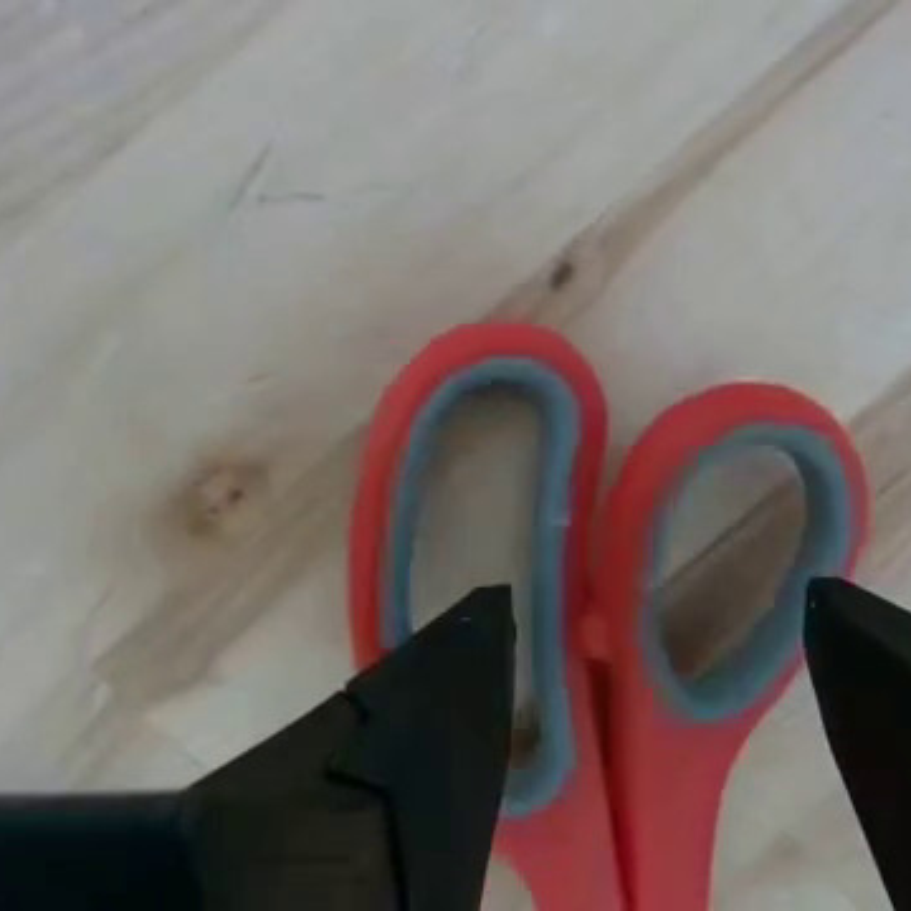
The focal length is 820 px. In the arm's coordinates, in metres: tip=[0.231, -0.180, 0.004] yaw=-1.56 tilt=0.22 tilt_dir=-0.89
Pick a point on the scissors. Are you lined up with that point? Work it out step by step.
Scissors: pixel (613, 793)
Spot straight below the gripper: (635, 579)
Offset right in the picture ≈ -0.003 m
Offset up in the picture ≈ -0.035 m
Picture right, in the arm's axes = (cos(yaw), sin(yaw)) = (cos(-1.56), sin(-1.56)) = (0.011, -1.000)
Picture up, in the arm's axes = (-sin(yaw), cos(yaw)) = (1.000, 0.011)
Move = offset right × picture right + offset up × picture up = -0.003 × (0.011, -1.000) + (-0.035) × (1.000, 0.011) = (-0.035, 0.003) m
Goal = tip + move = (0.231, -0.180) + (-0.035, 0.003) = (0.196, -0.177) m
Distance to move = √((-0.035)² + 0.003²) = 0.035 m
Lined up (within 0.02 m)? 0.035 ≥ 0.02, so no
